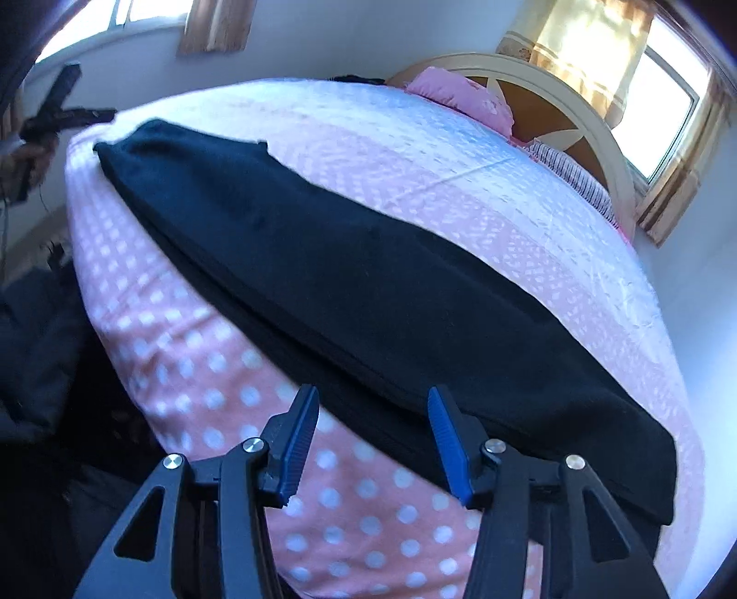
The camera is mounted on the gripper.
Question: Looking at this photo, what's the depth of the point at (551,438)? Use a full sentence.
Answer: The depth of the point at (551,438) is 6.7 inches.

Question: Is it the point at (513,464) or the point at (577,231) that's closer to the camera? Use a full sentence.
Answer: Of the point at (513,464) and the point at (577,231), the one in front from the camera's view is the point at (513,464).

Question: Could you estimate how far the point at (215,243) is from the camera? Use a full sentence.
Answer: The range from the camera to the point at (215,243) is 7.9 inches.

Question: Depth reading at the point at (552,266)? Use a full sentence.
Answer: The point at (552,266) has a depth from the camera of 15.1 inches.

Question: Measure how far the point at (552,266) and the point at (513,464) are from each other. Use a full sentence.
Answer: The straight-line distance between the point at (552,266) and the point at (513,464) is 16.7 inches.

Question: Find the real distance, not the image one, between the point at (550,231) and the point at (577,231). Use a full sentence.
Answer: distance from the point at (550,231) to the point at (577,231) is roughly 8.8 inches

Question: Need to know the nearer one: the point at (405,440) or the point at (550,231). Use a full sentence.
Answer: Depth-wise, of the point at (405,440) and the point at (550,231), the nearer is the point at (405,440).

